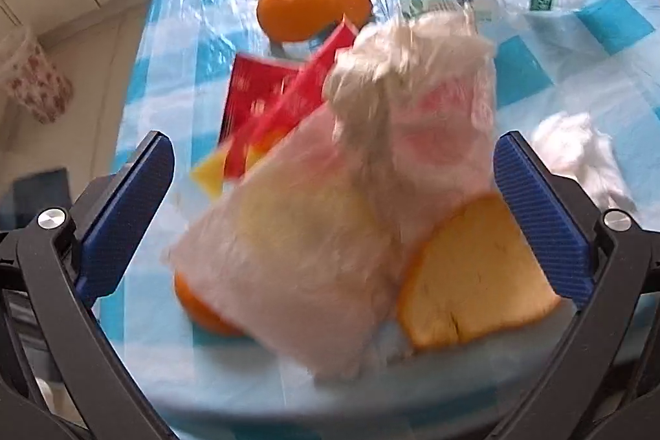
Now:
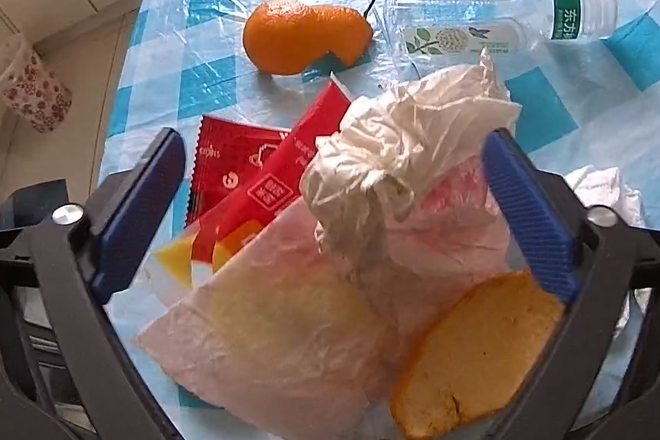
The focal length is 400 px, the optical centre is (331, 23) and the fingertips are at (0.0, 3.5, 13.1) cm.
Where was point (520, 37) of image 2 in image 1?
[501, 7]
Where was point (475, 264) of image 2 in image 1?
[464, 181]
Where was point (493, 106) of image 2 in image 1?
[471, 40]
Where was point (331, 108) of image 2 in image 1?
[344, 39]
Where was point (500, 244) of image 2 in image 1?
[486, 164]
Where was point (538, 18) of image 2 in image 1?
out of view
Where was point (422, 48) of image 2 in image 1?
[416, 16]
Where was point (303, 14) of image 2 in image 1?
out of view
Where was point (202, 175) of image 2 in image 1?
[233, 101]
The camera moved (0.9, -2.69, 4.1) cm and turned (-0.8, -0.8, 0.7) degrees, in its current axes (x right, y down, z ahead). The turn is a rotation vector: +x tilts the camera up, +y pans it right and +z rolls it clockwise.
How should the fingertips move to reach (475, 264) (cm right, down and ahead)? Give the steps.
In image 1: (464, 181)
Lens distortion: too large to triangulate
Depth ≈ 13.6 cm
Right of the camera ≈ 6.0 cm
Down from the camera ≈ 10.0 cm
From the fingertips = (right, down, depth) - fingertips = (6.0, 10.0, 13.6) - (0.0, 3.5, 13.1) = (6.0, 6.5, 0.5) cm
Between the fingers? no
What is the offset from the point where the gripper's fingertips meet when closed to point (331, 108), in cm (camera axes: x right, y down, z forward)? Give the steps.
In image 1: (344, 39)
Lens distortion: small
Corrected for the turn = (344, 39) rotated by (0.8, 0.8, -0.7) degrees = (350, 33)
Parallax in y = 33 - 108 = -75 px
Pixels from centre = 33 - 23 = 10 px
Depth = (focal length * move down - pixels from centre * move ahead) / parallax = (400 * (-2.69) - 10 * 4.1) / (-75) = (-1076 - 41) / (-75) = -1117 / (-75) = 14.9 cm
Right of the camera = (x - centre x) * depth / focal length = (331 - 331) * 14.9 / 400 = 0.0 cm
Down from the camera = (y - centre y) * depth / focal length = (108 - 23) * 14.9 / 400 = 3.2 cm
From the fingertips = (right, down, depth) - fingertips = (0.0, 3.2, 14.9) - (0.0, 3.5, 13.1) = (0.0, -0.3, 1.8) cm
Between the fingers? no
